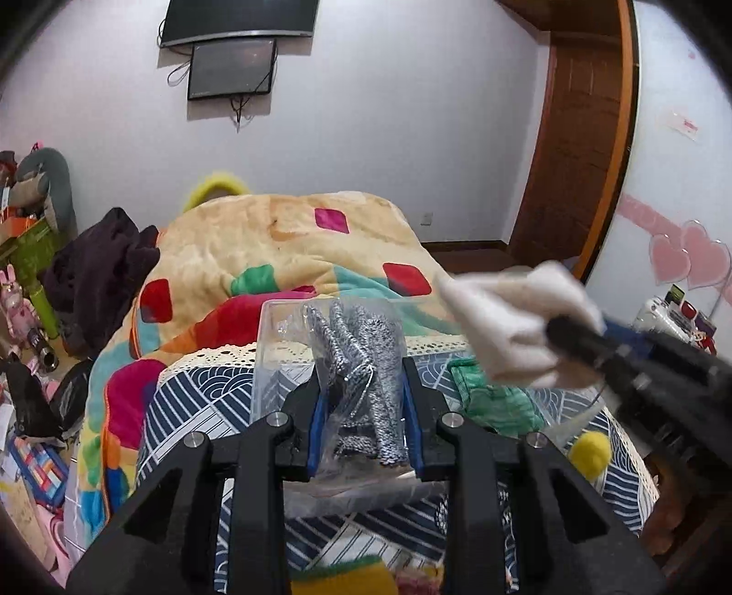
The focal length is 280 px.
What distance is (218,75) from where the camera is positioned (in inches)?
31.83

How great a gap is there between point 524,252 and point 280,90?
200.3 cm

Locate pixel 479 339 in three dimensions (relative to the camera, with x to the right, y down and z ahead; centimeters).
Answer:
(4.9, 1.9, 11.6)

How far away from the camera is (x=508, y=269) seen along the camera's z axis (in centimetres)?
191.0

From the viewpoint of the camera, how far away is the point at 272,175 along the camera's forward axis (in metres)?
1.272

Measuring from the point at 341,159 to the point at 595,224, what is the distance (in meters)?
1.284

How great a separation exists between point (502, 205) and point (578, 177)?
2.305 ft

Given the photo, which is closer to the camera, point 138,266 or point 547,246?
point 138,266

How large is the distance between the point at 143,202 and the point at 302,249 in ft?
3.836

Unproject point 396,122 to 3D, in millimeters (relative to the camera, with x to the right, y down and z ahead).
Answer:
(163, -948, 1329)

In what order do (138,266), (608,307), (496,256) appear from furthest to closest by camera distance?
(496,256)
(608,307)
(138,266)

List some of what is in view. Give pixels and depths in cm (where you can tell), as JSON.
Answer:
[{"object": "wooden door", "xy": [581, 137], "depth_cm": 124.4}, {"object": "yellow pom-pom", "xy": [590, 451]}, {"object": "clear plastic box", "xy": [270, 348]}, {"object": "blue-and-white tablecloth", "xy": [192, 412], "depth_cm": 19.1}, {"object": "green cloth", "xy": [494, 408], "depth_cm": 20.7}, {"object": "colourful blanket", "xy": [284, 247], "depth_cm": 56.4}]

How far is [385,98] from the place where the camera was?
1.223m

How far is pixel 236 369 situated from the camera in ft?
0.802

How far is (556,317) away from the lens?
11.3 cm

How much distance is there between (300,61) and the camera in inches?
37.77

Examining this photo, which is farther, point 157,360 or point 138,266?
point 138,266

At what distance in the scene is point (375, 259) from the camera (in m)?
0.585
